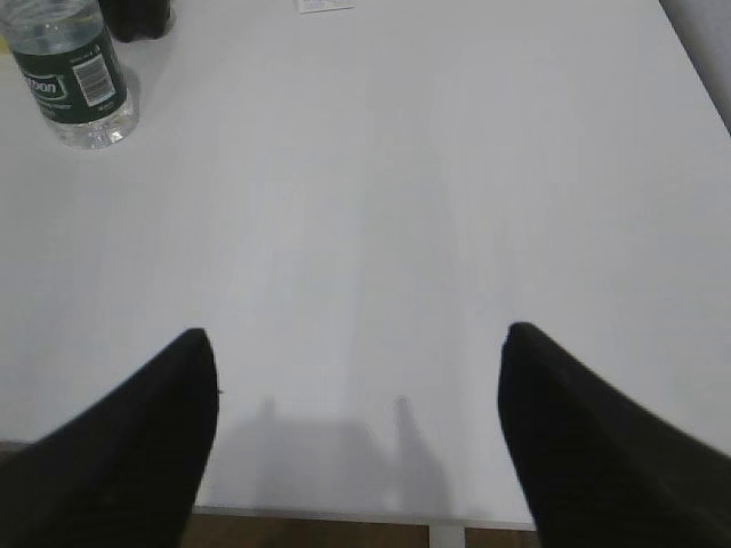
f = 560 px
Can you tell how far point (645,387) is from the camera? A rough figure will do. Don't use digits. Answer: twenty-nine centimetres
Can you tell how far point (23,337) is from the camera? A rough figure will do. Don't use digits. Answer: thirty centimetres
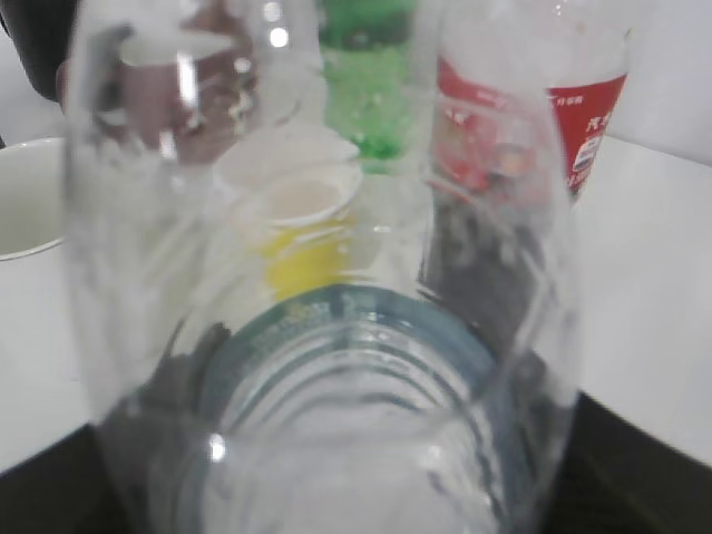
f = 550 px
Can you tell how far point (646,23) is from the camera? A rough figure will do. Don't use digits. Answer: thirty-three centimetres
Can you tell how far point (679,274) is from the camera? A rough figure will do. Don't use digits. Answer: thirty centimetres
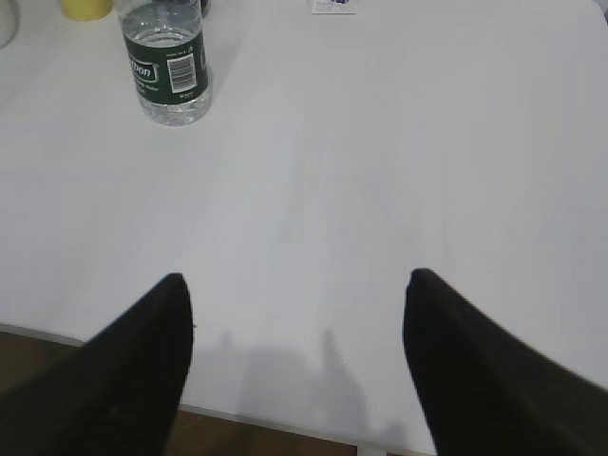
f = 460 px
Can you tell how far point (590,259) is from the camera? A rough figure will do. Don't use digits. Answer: thirty-three centimetres
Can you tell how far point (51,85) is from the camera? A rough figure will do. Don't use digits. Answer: forty centimetres
